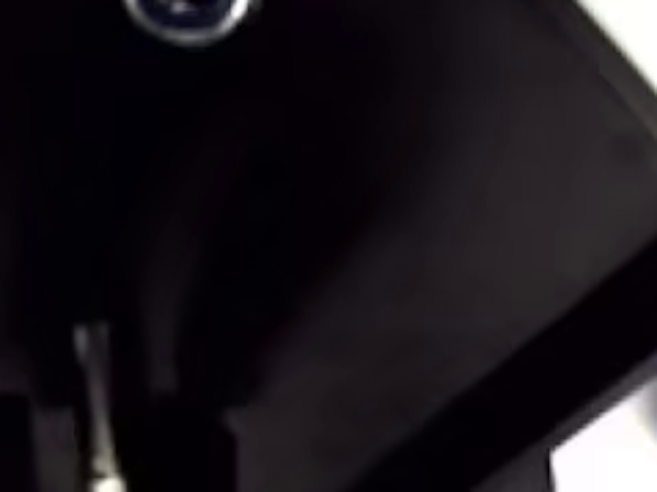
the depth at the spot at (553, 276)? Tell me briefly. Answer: The spot at (553, 276) sits 6.7 inches from the camera.
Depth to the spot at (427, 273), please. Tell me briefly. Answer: The estimated depth of the spot at (427, 273) from the camera is 6.8 inches.
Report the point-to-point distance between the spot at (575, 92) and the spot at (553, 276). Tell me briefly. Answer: As the crow flies, the spot at (575, 92) to the spot at (553, 276) is 1.2 inches.
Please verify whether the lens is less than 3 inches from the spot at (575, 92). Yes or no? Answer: no
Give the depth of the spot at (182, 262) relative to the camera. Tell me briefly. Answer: The distance between the lens and the spot at (182, 262) is 6.8 inches.
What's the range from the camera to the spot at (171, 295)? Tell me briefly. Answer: From the viewpoint of this photo, the spot at (171, 295) is 6.9 inches away.
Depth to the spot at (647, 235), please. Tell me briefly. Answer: Looking through the camera, the spot at (647, 235) is about 6.6 inches away.
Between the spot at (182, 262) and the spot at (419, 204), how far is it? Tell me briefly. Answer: Taking depth into account, the spot at (419, 204) and the spot at (182, 262) are 1.6 inches apart.
